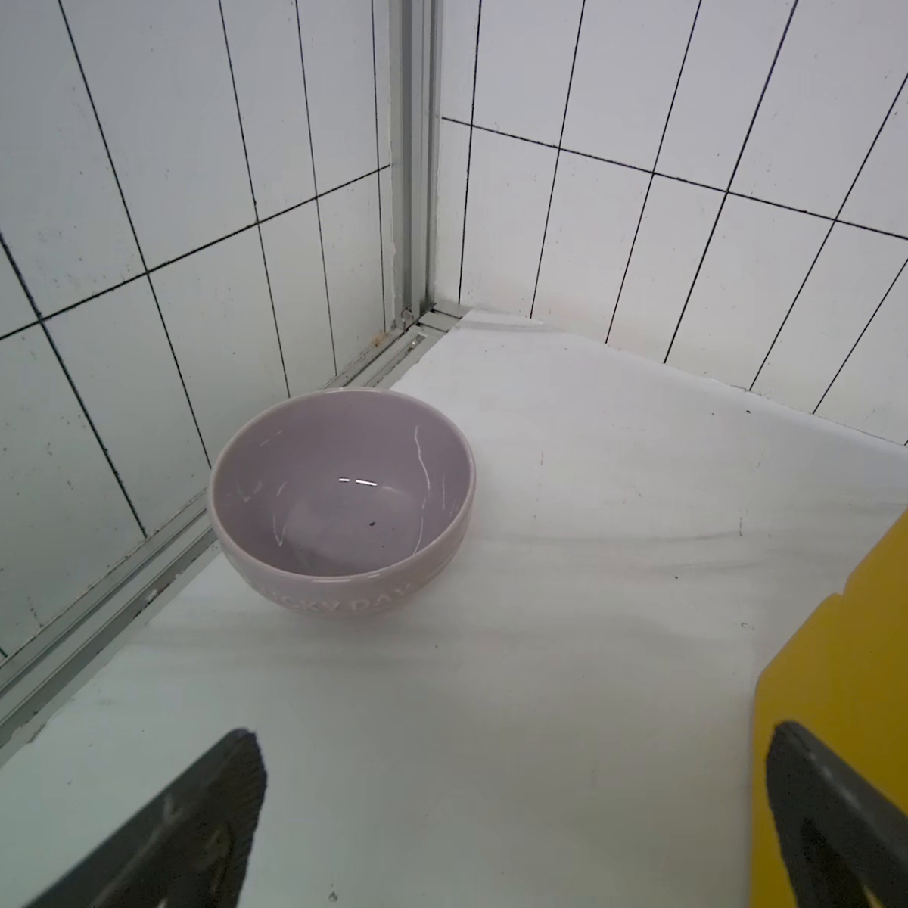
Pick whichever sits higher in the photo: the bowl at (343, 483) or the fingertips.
The bowl at (343, 483).

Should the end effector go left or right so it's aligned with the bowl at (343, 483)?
Left.

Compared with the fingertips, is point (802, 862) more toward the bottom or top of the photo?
Bottom.

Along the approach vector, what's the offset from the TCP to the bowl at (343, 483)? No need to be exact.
0.18 metres.

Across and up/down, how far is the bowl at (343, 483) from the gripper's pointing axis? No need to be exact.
0.09 metres to the left and 0.05 metres down.

